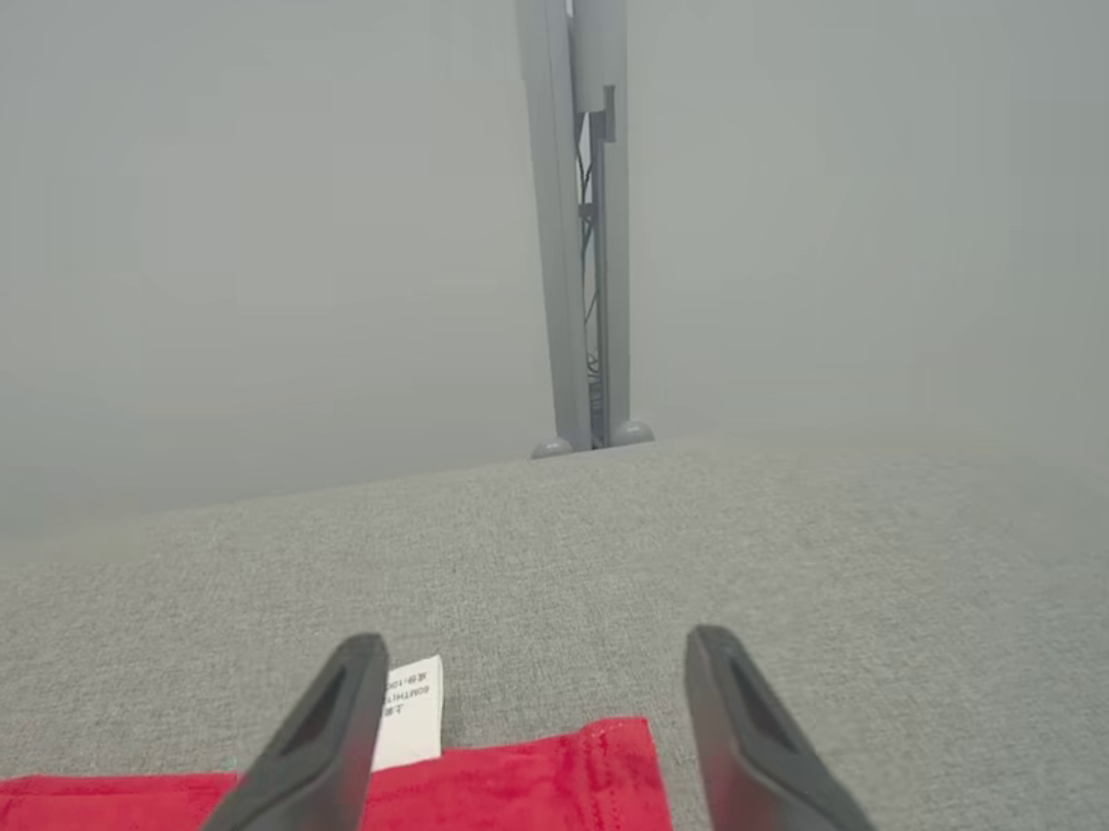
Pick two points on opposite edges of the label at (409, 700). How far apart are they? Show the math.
Actual size ≈ 2.9 cm
Endpoints: (406, 764), (412, 664)
Size in pixels = √((412 − 406)² + (764 − 664)²) = 100 px
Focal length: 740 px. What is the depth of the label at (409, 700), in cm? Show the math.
Depth = focal length × actual size ÷ size in pixels = 740 × 2.9 ÷ 100 = 21.5 cm
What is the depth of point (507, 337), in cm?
60.5
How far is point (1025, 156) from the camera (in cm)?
56.4
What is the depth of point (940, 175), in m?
0.568
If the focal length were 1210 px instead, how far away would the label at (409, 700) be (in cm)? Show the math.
Depth = focal length × actual size ÷ size in pixels = 1210 × 2.9 ÷ 100 = 35.1 cm
